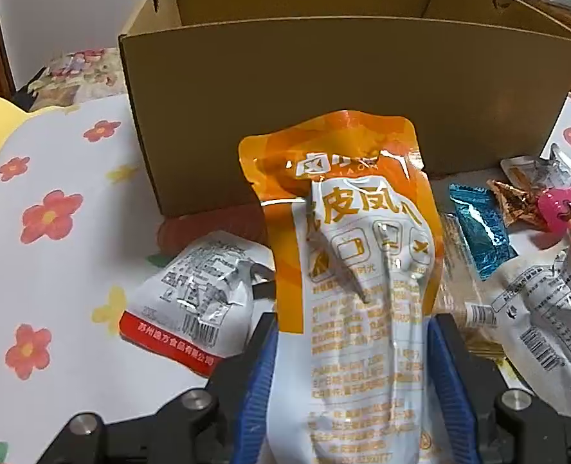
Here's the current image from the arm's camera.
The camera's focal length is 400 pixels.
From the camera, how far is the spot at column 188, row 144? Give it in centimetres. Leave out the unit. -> 21.1
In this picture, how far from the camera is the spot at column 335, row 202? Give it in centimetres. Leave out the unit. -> 11.8
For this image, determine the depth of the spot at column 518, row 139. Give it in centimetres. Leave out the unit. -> 25.8
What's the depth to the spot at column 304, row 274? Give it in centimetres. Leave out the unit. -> 11.7
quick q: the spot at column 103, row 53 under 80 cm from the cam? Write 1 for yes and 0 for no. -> 0
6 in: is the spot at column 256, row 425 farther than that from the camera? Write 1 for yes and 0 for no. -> 0
